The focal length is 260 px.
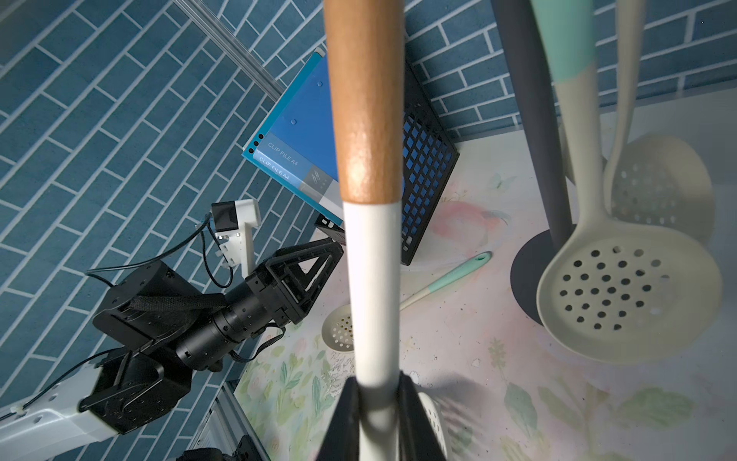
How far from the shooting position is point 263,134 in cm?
46.1

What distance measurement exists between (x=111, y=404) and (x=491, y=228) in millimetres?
525

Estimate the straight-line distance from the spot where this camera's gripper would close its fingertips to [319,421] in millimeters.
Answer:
464

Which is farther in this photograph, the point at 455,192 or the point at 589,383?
the point at 455,192

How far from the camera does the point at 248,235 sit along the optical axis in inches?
11.88

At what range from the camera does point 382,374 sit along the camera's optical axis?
0.241 feet

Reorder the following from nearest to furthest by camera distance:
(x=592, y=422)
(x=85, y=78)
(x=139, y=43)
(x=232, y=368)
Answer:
(x=592, y=422) < (x=85, y=78) < (x=139, y=43) < (x=232, y=368)

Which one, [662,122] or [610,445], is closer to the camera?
[610,445]

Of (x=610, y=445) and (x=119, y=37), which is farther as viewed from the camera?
(x=119, y=37)

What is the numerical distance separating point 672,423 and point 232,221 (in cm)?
47.0

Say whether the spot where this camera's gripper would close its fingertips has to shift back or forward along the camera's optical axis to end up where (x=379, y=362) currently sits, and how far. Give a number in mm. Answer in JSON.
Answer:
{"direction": "back", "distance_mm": 24}

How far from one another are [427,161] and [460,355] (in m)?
0.33

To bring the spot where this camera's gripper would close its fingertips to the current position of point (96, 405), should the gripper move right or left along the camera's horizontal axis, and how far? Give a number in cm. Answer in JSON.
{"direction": "left", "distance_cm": 27.0}

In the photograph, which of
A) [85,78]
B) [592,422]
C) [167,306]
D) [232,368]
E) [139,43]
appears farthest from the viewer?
[232,368]

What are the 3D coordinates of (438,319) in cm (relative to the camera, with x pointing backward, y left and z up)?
(-41.8, -10.7, -12.2)

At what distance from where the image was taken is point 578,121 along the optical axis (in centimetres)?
11.8

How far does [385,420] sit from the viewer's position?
0.08 m

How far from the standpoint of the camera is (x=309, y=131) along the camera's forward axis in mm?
456

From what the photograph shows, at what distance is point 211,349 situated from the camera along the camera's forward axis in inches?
11.21

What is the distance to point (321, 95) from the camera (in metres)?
0.47

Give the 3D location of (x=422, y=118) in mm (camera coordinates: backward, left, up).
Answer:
(-477, -93, 207)

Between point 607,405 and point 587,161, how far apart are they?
26.7cm

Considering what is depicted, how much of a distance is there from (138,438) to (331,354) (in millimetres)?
516

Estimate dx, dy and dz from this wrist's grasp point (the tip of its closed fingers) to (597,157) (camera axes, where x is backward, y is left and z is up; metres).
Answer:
(-0.036, -0.114, 0.089)

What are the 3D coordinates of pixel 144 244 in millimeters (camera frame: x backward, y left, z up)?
(-584, 513, -13)

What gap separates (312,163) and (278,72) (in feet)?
1.36

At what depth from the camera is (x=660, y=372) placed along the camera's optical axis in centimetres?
25.1
